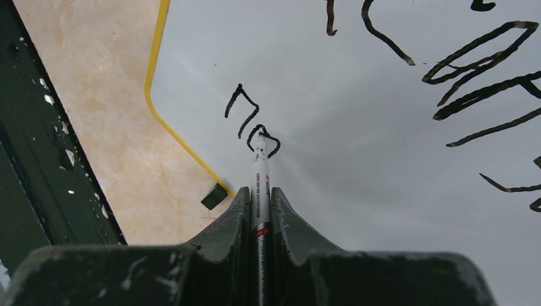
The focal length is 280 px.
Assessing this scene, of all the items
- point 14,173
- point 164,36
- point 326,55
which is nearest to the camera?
point 326,55

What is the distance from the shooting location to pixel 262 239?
0.099 meters

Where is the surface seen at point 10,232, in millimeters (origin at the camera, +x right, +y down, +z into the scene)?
(-262, 78, 274)

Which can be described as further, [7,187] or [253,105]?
[7,187]

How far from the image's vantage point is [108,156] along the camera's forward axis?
28.0 cm

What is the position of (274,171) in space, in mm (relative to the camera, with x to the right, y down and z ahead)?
(2, 13, 209)

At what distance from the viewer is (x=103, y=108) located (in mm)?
277

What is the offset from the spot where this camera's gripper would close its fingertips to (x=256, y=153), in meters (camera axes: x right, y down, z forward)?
(-0.004, -0.021, 0.014)

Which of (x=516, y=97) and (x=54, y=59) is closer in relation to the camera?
(x=516, y=97)

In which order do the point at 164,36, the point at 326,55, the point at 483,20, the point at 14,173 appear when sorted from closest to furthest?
the point at 483,20
the point at 326,55
the point at 164,36
the point at 14,173

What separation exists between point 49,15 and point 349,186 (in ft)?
1.072

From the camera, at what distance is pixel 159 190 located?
282 millimetres

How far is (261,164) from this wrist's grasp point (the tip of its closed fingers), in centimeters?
1.6

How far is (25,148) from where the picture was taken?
0.903 feet

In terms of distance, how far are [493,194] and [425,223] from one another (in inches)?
1.58

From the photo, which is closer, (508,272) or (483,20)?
(483,20)

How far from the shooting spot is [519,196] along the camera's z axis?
0.125m

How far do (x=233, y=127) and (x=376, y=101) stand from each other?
10.6cm

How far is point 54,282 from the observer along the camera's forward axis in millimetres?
31

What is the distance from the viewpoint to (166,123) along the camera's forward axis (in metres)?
0.250

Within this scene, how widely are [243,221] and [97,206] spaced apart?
0.257m

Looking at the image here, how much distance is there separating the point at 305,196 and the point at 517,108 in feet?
0.426

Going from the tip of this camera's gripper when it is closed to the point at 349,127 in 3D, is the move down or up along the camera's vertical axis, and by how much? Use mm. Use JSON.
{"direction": "up", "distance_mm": 36}

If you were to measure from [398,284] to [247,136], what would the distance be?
0.177 m

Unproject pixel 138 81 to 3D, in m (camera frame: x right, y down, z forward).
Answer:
(-0.134, -0.073, 0.275)

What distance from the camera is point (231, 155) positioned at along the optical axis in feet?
0.740

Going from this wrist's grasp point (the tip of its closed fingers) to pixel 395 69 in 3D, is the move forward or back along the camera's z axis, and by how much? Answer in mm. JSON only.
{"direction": "back", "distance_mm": 26}
